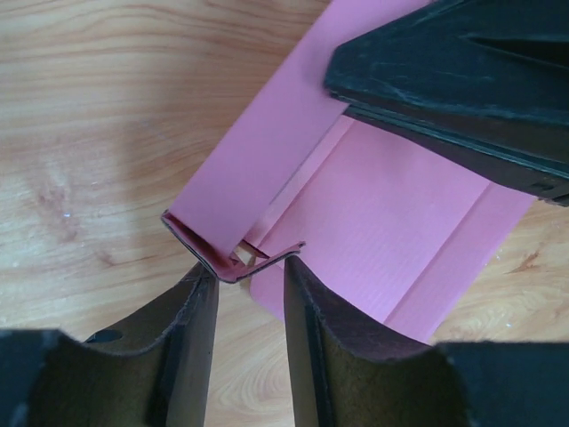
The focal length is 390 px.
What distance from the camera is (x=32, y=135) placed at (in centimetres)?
15.2

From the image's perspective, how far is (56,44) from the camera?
0.150 meters

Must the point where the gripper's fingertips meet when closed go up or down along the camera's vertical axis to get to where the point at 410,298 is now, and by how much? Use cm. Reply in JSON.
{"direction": "down", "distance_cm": 2.6}

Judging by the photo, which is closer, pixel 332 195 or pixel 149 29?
pixel 149 29

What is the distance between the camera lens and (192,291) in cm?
10.2

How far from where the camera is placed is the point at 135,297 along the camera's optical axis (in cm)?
18.0

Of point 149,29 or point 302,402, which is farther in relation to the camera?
point 149,29

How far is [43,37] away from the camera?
147 mm

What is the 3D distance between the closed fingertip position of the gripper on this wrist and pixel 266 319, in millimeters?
69

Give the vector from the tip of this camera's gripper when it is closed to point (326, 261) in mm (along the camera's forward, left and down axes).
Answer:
(53, -35, 6)

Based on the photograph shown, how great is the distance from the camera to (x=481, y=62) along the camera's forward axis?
0.324ft

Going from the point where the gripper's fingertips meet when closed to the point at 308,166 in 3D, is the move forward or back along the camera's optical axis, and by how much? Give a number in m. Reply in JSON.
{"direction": "forward", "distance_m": 0.045}

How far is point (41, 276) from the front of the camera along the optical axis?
0.537 ft

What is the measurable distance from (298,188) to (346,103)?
0.287 ft

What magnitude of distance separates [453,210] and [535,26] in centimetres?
12.9

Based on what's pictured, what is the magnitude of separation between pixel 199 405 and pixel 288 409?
0.143 metres

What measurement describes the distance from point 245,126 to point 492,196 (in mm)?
170

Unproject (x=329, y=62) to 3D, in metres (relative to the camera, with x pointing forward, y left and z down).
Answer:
(0.105, -0.012, -0.041)

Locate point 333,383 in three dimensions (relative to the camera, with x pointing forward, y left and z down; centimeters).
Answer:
(6.1, -0.8, 2.7)

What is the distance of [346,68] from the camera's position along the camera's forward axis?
0.339ft

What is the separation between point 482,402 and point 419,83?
85mm

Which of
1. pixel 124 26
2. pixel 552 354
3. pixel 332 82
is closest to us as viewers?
pixel 552 354

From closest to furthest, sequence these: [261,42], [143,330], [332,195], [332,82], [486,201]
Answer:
[143,330], [332,82], [261,42], [332,195], [486,201]

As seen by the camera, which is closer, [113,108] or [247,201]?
[247,201]

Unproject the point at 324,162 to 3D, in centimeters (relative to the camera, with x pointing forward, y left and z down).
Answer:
(19.6, -2.0, -2.6)

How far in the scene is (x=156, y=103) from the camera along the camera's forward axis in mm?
167

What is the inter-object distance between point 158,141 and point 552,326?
294 mm
